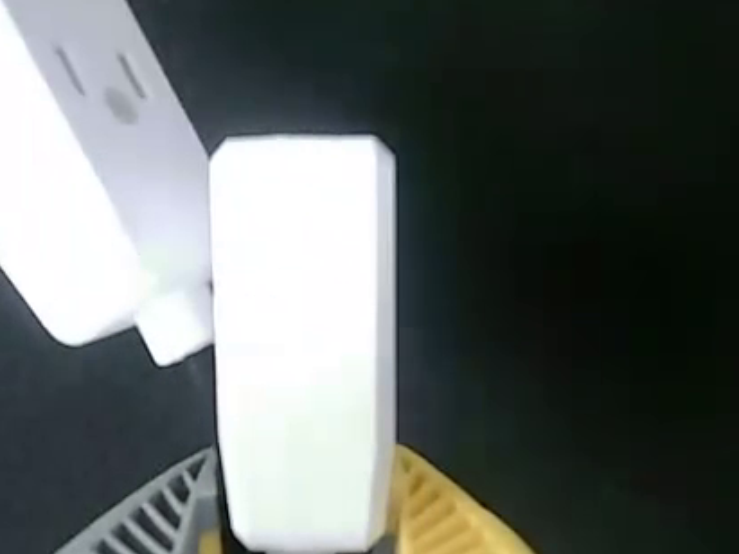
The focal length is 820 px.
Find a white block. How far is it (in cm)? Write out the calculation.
Pixel: (302, 213)
Edge pixels: (302, 137), (302, 551)
Apparent size = 551 - 137 = 414 px
Actual size ≈ 5.1 cm
Distance = focal length × actual size / apparent size = 820 × 5.1 / 414 = 10.1 cm
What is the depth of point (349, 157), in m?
0.094
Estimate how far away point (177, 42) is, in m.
0.185
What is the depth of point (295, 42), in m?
0.176
